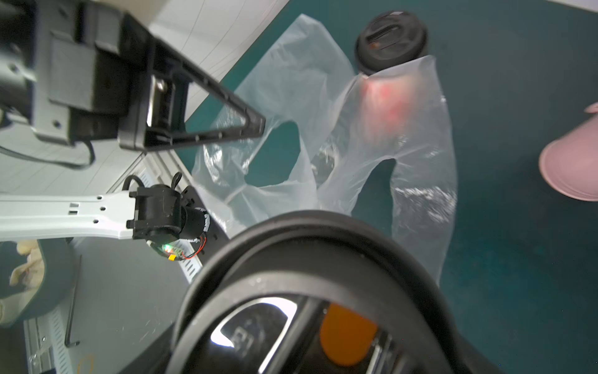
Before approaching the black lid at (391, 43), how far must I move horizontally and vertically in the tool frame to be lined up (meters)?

0.103 meters to the right, 0.115 meters up

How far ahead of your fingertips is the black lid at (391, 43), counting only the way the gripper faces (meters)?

0.232 meters

